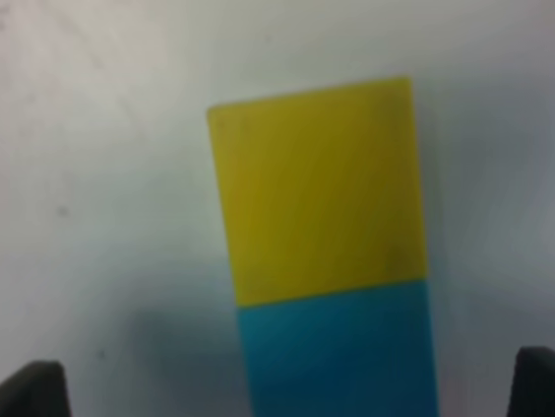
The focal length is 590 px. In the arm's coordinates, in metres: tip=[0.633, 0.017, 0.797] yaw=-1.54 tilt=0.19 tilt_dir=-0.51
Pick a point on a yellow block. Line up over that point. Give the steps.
Yellow block: pixel (317, 168)
Spot straight below the gripper: (272, 356)
Gap right in the picture ≈ 0.010 m
Gap up in the picture ≈ 0.043 m
Picture right, in the arm's axes = (cos(yaw), sin(yaw)) = (cos(-1.54), sin(-1.54)) = (0.031, -1.000)
Picture up, in the arm's axes = (-sin(yaw), cos(yaw)) = (1.000, 0.031)
Move = gap right * picture right + gap up * picture up = 0.010 * (0.031, -1.000) + 0.043 * (1.000, 0.031) = (0.043, -0.009) m
Goal = tip + move = (0.633, 0.017) + (0.043, -0.009) = (0.676, 0.008) m
Length of the move = sqrt(0.043^2 + (-0.009)^2) = 0.044 m
Already lined up (within 0.02 m)? 0.044 >= 0.02, so no
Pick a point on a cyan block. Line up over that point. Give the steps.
Cyan block: pixel (341, 365)
Spot straight below the gripper: (272, 356)
Gap right in the picture ≈ 0.016 m
Gap up in the picture ≈ -0.002 m
Picture right, in the arm's axes = (cos(yaw), sin(yaw)) = (cos(-1.54), sin(-1.54)) = (0.031, -1.000)
Picture up, in the arm's axes = (-sin(yaw), cos(yaw)) = (1.000, 0.031)
Move = gap right * picture right + gap up * picture up = 0.016 * (0.031, -1.000) + (-0.002) * (1.000, 0.031) = (-0.002, -0.016) m
Goal = tip + move = (0.633, 0.017) + (-0.002, -0.016) = (0.631, 0.001) m
Length of the move = sqrt((-0.002)^2 + (-0.016)^2) = 0.016 m
Already lined up (within 0.02 m)? 0.016 < 0.02, so yes
